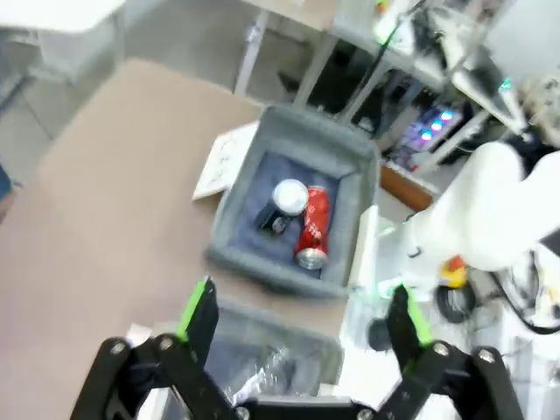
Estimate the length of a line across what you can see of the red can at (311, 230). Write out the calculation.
Actual span ≈ 14.0 cm
Endpoints: (310, 269), (314, 187)
Span in pixels = √((314 − 310)² + (269 − 187)²) = 82 px
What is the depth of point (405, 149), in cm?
185.4
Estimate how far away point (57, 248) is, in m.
0.41
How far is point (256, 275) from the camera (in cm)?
44.3
